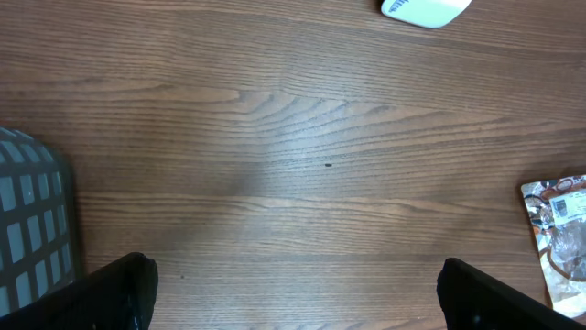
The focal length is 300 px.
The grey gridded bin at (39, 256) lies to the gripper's left.
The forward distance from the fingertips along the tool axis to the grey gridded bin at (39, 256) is 10.5 centimetres.
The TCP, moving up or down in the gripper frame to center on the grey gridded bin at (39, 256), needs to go 9.3 centimetres down.
